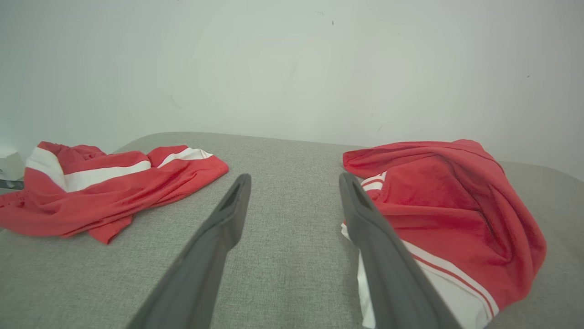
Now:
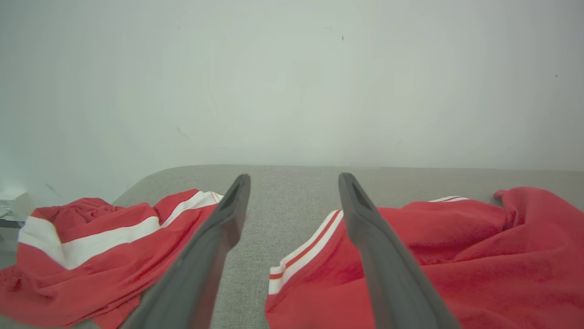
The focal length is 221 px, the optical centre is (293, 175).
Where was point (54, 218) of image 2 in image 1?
[57, 153]
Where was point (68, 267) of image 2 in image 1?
[69, 191]
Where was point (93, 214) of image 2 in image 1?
[91, 156]
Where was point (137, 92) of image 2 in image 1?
[134, 58]
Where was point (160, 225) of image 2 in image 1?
[152, 166]
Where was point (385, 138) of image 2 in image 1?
[367, 123]
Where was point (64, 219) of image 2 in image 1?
[65, 156]
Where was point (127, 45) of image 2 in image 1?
[128, 12]
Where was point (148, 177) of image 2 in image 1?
[141, 138]
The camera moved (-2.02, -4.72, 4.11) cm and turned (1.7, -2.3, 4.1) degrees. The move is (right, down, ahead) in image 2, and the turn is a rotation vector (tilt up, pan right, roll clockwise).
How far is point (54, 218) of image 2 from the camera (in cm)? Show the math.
In image 1: (57, 153)
Lens distortion: too large to triangulate
Depth by eye ≈ 23.1 cm
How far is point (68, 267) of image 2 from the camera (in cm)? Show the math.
In image 1: (69, 191)
Lens distortion: too large to triangulate
Depth by eye ≈ 20.4 cm
